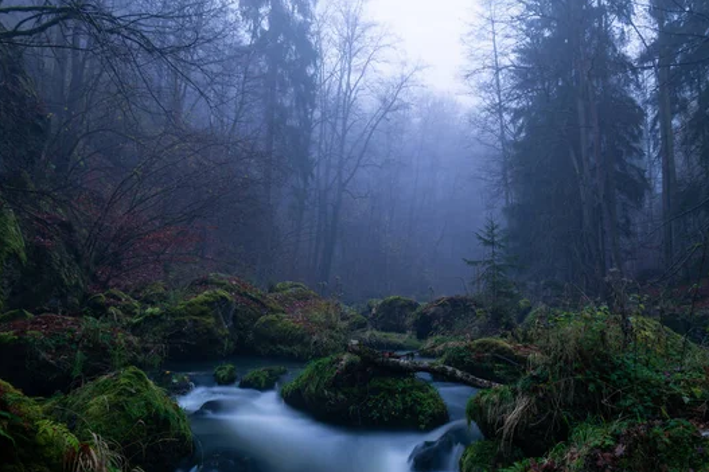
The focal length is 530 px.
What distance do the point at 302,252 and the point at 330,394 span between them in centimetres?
2759

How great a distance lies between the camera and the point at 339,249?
39.6 m

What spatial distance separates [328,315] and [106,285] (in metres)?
5.36

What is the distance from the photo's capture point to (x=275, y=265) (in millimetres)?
25298

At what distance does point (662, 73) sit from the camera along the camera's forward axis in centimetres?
1749

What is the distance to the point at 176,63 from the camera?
8.51 m

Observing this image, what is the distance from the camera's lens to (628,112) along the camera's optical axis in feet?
65.1

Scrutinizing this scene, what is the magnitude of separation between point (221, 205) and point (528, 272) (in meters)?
13.4

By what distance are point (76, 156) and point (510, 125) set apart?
19.6 m

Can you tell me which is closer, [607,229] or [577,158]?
[607,229]

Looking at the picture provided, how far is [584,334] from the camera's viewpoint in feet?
15.5

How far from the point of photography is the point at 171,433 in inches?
207

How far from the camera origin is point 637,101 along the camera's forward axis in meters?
21.1

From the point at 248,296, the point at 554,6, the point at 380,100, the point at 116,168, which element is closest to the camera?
the point at 248,296

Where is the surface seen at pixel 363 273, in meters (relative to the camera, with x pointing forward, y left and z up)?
(37.94, -0.67, -2.70)

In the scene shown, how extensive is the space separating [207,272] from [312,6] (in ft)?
57.5

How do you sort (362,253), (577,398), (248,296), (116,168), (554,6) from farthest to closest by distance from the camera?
(362,253) > (554,6) > (116,168) > (248,296) > (577,398)

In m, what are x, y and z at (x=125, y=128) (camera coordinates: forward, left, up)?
(15.86, 6.84, 3.21)

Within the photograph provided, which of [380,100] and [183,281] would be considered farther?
[380,100]

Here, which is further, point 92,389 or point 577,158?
point 577,158

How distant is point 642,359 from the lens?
4720 millimetres

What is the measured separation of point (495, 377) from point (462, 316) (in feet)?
19.5

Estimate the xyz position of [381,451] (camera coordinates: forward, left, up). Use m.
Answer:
(6.30, -0.32, -2.57)
